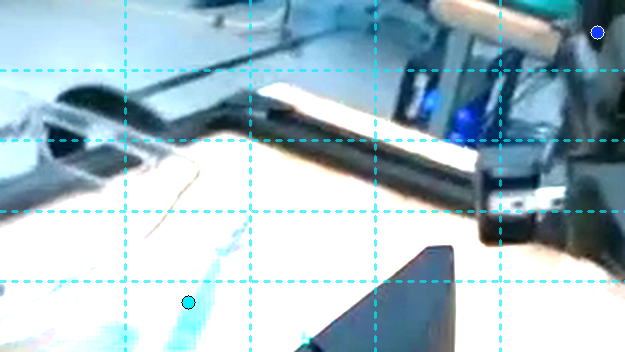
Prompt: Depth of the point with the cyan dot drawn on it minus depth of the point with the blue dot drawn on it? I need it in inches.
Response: 3.9 inches

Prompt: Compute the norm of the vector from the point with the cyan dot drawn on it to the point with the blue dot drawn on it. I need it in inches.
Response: 11.7 inches

